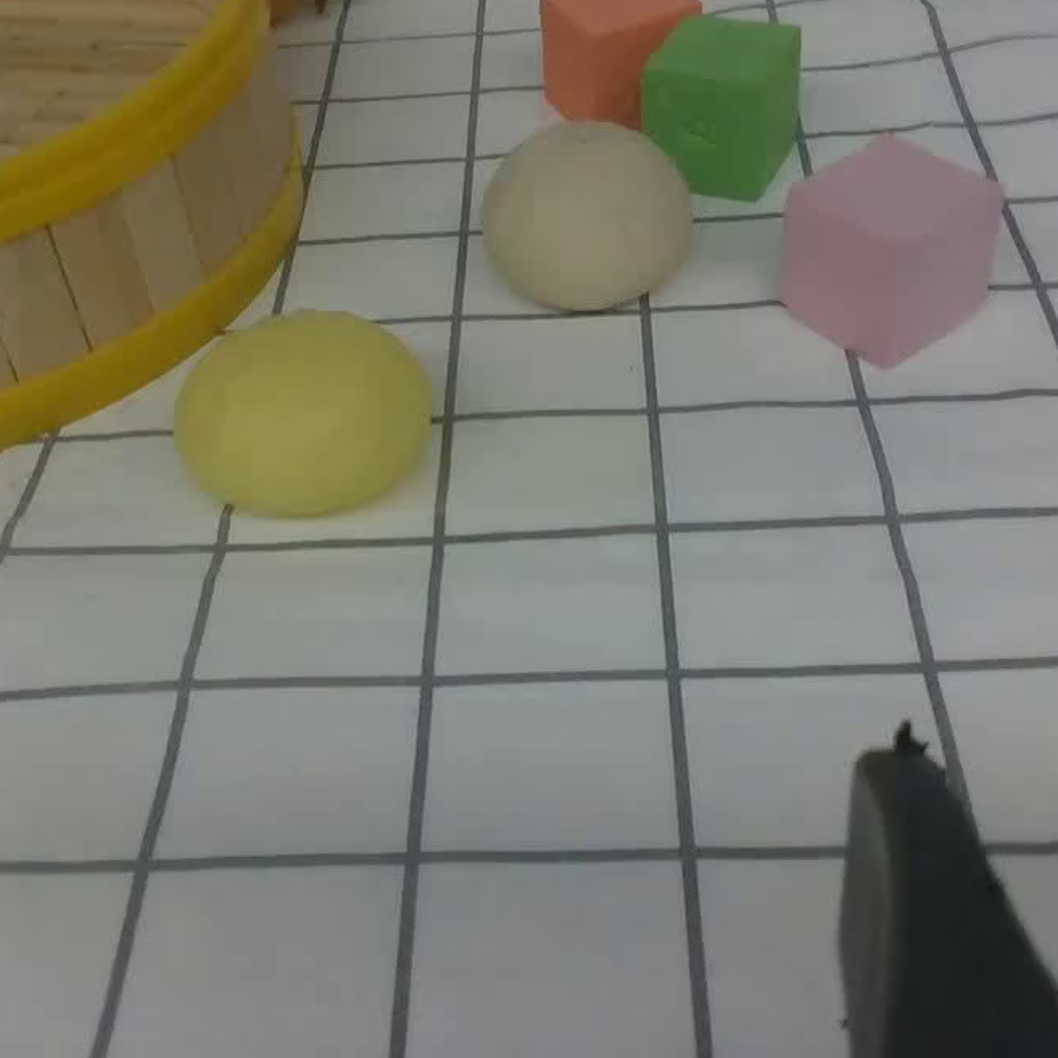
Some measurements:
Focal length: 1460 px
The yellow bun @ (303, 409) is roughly 5.8 centimeters across.
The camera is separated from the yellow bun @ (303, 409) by 31.6 centimeters.
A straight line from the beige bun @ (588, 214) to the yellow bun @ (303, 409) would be 9.5 centimeters long.
